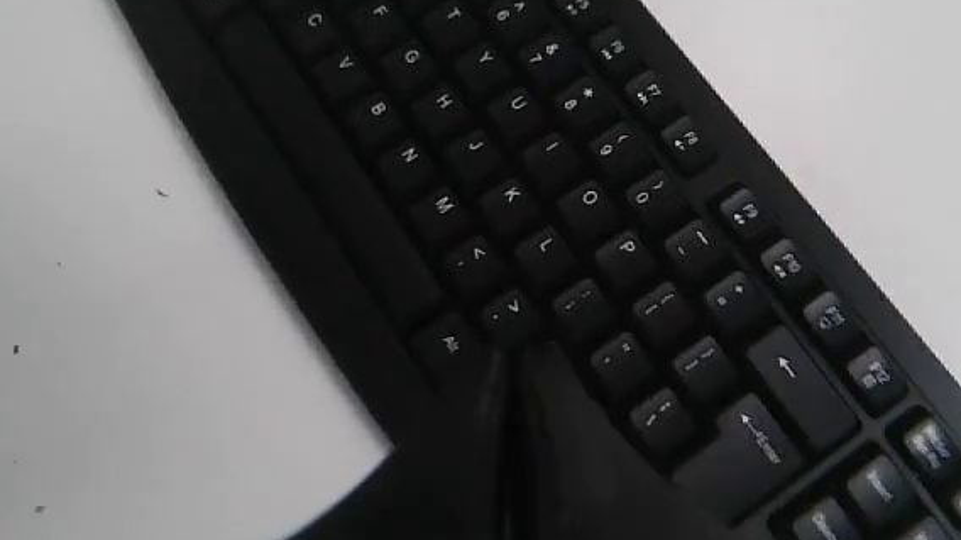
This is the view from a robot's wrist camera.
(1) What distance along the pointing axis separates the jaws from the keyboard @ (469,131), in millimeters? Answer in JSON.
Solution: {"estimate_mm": 155}
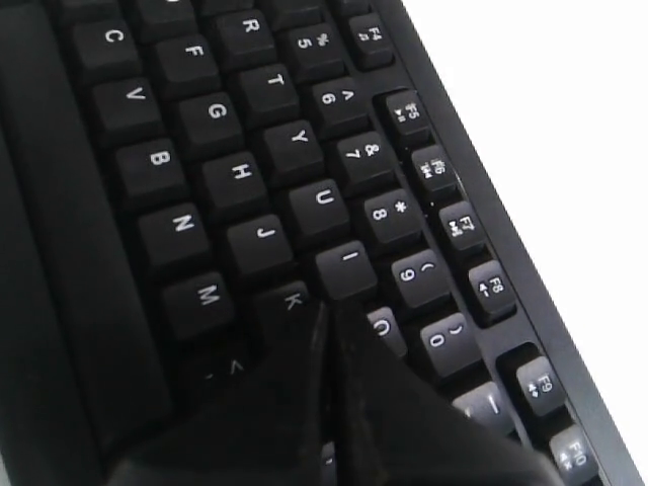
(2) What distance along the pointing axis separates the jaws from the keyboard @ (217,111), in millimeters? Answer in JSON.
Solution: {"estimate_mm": 40}
